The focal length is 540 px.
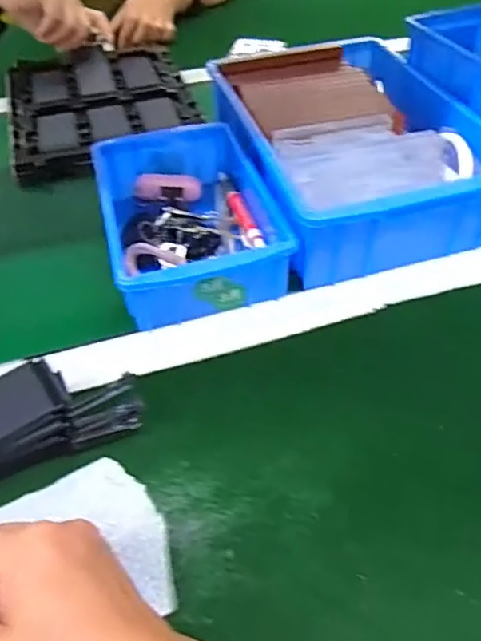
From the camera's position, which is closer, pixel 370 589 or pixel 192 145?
pixel 370 589

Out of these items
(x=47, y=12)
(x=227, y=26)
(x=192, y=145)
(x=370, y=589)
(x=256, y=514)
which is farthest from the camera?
(x=227, y=26)

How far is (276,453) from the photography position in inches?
14.00

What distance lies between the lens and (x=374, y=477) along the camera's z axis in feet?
1.106

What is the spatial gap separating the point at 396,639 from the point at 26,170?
50.2 cm

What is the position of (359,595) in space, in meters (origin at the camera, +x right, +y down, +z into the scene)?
(0.062, 0.143, 0.296)

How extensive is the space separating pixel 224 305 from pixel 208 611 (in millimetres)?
208

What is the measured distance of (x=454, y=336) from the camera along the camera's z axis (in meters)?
0.407

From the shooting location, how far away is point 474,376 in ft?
1.257

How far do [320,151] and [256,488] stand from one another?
0.270m

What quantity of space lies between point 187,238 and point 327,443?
0.196 m

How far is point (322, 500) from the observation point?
13.06 inches

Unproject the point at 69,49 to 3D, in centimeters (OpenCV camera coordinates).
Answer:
(-20.9, -33.1, 64.3)

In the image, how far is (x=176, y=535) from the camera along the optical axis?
1.062ft

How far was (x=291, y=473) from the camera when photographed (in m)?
0.346

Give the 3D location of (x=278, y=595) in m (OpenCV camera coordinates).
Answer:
(0.020, 0.144, 0.299)

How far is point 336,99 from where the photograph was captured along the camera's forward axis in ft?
1.737

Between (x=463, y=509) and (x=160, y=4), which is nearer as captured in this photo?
(x=463, y=509)

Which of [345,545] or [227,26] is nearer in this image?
[345,545]

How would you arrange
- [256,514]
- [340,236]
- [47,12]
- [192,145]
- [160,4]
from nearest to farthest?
[256,514]
[340,236]
[192,145]
[47,12]
[160,4]

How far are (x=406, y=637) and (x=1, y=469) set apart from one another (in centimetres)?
24.7

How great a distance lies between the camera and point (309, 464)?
1.144 ft

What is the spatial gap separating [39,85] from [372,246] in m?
0.495
